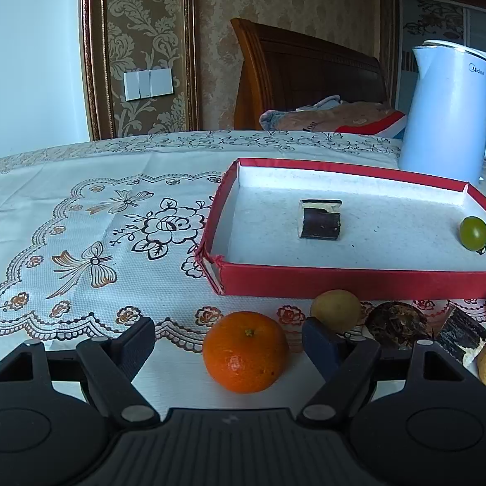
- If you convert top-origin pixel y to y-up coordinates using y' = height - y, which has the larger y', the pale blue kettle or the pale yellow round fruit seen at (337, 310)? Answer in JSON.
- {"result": "the pale blue kettle"}
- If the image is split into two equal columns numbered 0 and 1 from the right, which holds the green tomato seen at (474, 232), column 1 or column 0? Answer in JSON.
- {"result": "column 0"}
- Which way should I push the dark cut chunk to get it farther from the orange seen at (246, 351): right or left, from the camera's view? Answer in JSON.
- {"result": "right"}
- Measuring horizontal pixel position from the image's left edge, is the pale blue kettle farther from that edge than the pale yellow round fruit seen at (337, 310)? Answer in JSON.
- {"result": "yes"}
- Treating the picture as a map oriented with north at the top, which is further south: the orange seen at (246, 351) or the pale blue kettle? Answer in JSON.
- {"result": "the orange"}
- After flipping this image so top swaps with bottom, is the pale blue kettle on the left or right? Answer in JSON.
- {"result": "right"}
